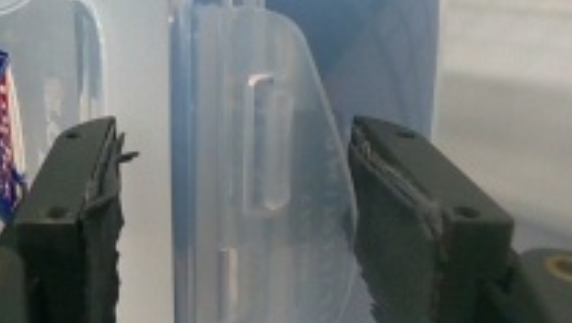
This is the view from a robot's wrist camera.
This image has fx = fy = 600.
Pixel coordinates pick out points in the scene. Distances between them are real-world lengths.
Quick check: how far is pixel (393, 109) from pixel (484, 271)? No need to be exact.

60 millimeters or so.

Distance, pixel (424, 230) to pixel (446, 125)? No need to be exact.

I'd say 277 millimeters.

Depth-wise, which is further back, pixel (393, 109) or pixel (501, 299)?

It would be pixel (393, 109).

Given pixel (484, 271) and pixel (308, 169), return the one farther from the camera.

That's pixel (308, 169).

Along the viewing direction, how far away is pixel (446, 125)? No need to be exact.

About 348 millimeters from the camera.

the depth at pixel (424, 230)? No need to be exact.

Roughly 82 millimeters from the viewpoint.

